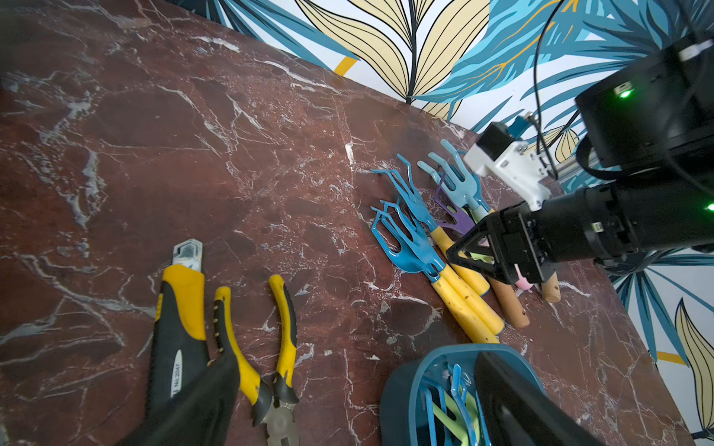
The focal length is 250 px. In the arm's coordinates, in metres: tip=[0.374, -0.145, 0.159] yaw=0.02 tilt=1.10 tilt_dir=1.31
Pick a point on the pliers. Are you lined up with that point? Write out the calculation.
Pliers: pixel (273, 400)
Going straight down, the gripper lands at: (276, 376)
Error right in the picture ~ 0.002 m
Error up in the picture ~ -0.015 m
Picture right, in the arm's axes = (cos(yaw), sin(yaw)) = (cos(0.02), sin(0.02)) = (1.000, 0.020)
Picture up, in the arm's axes = (-sin(yaw), cos(yaw)) = (-0.020, 1.000)
Move = error right * picture right + error up * picture up = 0.002 * (1.000, 0.020) + (-0.015) * (-0.020, 1.000) = (0.002, -0.015) m
Goal = tip + move = (0.374, -0.145) + (0.002, -0.015) = (0.376, -0.160) m
Distance to move = sqrt(0.002**2 + (-0.015)**2) = 0.015 m
Lined up (within 0.02 m)? 0.015 < 0.02, so yes
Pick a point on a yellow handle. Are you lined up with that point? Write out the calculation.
Yellow handle: pixel (469, 321)
Going straight down, the gripper lands at: (276, 376)
Error right in the picture ~ 0.216 m
Error up in the picture ~ 0.057 m
Picture right, in the arm's axes = (cos(yaw), sin(yaw)) = (cos(0.02), sin(0.02)) = (1.000, 0.020)
Picture up, in the arm's axes = (-sin(yaw), cos(yaw)) = (-0.020, 1.000)
Move = error right * picture right + error up * picture up = 0.216 * (1.000, 0.020) + 0.057 * (-0.020, 1.000) = (0.215, 0.061) m
Goal = tip + move = (0.374, -0.145) + (0.215, 0.061) = (0.589, -0.084) m
Distance to move = sqrt(0.215**2 + 0.061**2) = 0.223 m
Lined up (within 0.02 m)? 0.223 >= 0.02, so no
